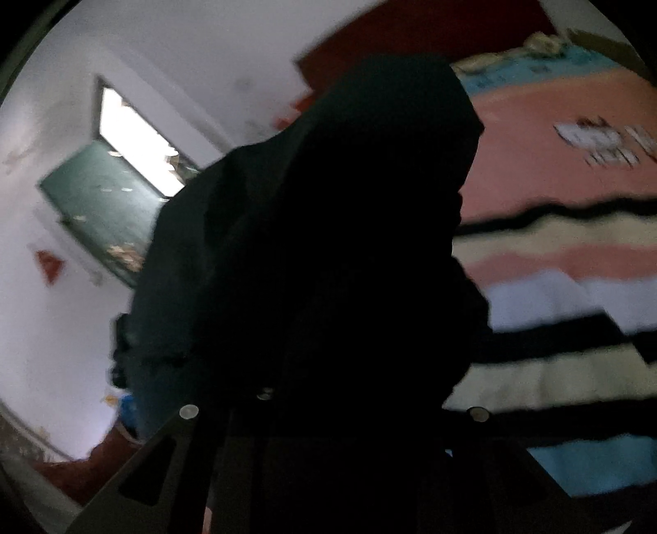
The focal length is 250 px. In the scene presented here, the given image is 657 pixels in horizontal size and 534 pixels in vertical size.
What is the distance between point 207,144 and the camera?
3.622 ft

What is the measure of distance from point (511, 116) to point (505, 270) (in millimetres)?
451

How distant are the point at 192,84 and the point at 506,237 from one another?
1.636m

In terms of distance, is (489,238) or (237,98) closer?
(489,238)

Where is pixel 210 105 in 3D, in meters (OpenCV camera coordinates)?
(-0.703, -0.989, 1.057)

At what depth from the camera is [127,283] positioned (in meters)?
1.580

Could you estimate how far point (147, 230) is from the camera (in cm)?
156.4

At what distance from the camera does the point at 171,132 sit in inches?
41.74

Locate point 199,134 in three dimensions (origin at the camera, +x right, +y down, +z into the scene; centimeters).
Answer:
(-72.0, -78.1, 105.6)

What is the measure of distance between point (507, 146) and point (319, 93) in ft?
4.386

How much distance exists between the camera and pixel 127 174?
4.745 feet

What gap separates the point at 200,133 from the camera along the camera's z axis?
1047 millimetres

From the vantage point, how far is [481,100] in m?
0.503

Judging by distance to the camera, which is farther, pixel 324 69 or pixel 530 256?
pixel 324 69

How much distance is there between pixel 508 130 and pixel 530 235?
1.044 feet

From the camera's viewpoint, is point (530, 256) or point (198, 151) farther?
point (198, 151)

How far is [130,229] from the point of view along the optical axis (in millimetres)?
1439
